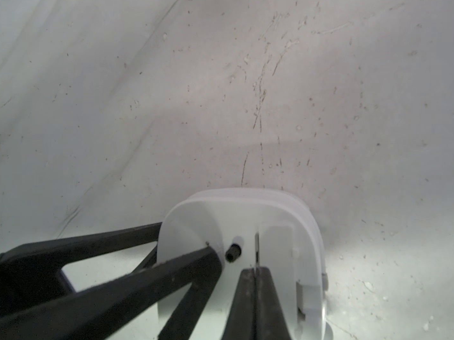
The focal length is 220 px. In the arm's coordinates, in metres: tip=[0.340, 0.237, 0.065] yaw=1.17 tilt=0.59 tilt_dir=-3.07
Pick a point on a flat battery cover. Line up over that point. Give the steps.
Flat battery cover: at (277, 246)
Spot straight below the gripper: (276, 244)
Error right in the picture ≈ 0.008 m
Error up in the picture ≈ 0.012 m
Picture right, in the arm's axes = (cos(yaw), sin(yaw)) = (cos(1.17), sin(1.17)) = (0.390, 0.921)
Picture up, in the arm's axes = (-sin(yaw), cos(yaw)) = (-0.921, 0.390)
Move = error right × picture right + error up × picture up = 0.008 × (0.390, 0.921) + 0.012 × (-0.921, 0.390) = (-0.008, 0.012) m
New position = tip + move = (0.340, 0.237) + (-0.008, 0.012) = (0.332, 0.249) m
Distance to move = √((-0.008)² + 0.012²) = 0.014 m
Lined up before the move (within 0.02 m)? 0.014 < 0.02, so yes
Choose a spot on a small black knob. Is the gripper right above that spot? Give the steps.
Small black knob: at (232, 252)
Spot straight below the gripper: (276, 244)
Error right in the picture ≈ -0.012 m
Error up in the picture ≈ 0.009 m (measured parallel to the ground, though from here the point appears below the landing spot)
Picture right, in the arm's axes = (cos(yaw), sin(yaw)) = (cos(1.17), sin(1.17)) = (0.390, 0.921)
Picture up, in the arm's axes = (-sin(yaw), cos(yaw)) = (-0.921, 0.390)
Move = error right × picture right + error up × picture up = -0.012 × (0.390, 0.921) + 0.009 × (-0.921, 0.390) = (-0.013, -0.008) m
New position = tip + move = (0.340, 0.237) + (-0.013, -0.008) = (0.327, 0.229) m
Distance to move = √((-0.013)² + (-0.008)²) = 0.015 m
Lined up (within 0.02 m)? 0.015 < 0.02, so yes
